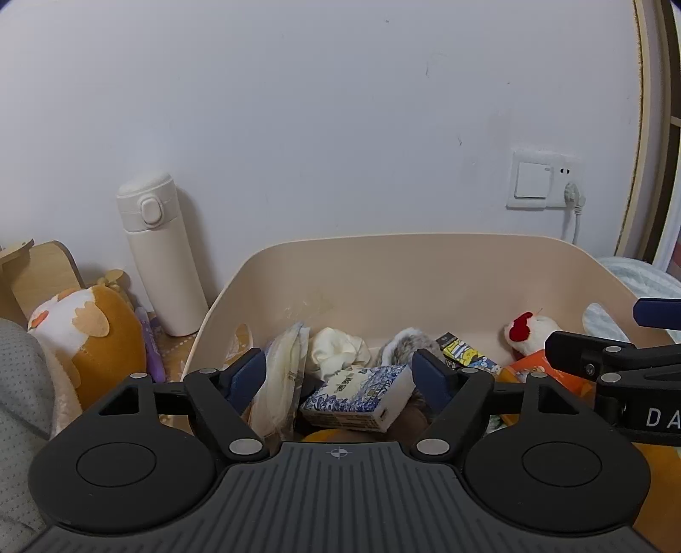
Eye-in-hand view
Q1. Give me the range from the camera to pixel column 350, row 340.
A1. 27.9cm.

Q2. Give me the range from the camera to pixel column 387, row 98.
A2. 30.9cm.

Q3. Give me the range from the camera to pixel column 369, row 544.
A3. 3.6cm.

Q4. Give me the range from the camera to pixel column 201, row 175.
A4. 31.3cm.

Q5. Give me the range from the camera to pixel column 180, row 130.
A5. 28.1cm.

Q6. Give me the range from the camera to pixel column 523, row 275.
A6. 26.6cm.

